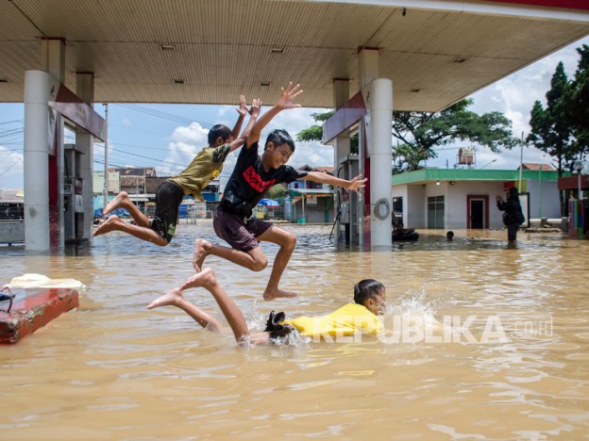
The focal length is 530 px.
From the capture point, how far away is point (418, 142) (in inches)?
1816

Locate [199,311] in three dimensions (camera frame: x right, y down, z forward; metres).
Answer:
(-0.80, 0.77, 4.44)

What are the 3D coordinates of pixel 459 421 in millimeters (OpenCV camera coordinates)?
(780, 954, 2521)

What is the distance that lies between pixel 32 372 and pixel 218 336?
4.75 ft

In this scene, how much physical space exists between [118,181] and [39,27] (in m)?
47.3

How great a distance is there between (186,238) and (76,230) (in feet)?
14.0

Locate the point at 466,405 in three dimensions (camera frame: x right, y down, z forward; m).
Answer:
(0.88, 0.95, 2.72)

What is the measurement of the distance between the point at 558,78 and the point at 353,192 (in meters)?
29.3

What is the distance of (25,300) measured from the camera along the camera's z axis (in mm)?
4807

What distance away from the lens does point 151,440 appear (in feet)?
7.43

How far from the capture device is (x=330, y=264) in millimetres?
10706

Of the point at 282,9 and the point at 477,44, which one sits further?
the point at 477,44

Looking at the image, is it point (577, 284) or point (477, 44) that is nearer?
point (577, 284)

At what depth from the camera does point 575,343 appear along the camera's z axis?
4.09 metres

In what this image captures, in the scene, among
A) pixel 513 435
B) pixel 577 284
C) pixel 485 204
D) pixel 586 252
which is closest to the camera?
pixel 513 435

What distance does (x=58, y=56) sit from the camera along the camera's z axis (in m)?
16.1

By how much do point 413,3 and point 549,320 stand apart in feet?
33.9

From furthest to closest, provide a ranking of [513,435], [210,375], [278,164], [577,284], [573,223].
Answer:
1. [573,223]
2. [577,284]
3. [278,164]
4. [210,375]
5. [513,435]

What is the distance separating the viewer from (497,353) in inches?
147

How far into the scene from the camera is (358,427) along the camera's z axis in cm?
245

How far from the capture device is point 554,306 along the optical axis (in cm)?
568

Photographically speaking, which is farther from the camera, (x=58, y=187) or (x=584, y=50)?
(x=584, y=50)

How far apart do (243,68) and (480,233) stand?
1569cm
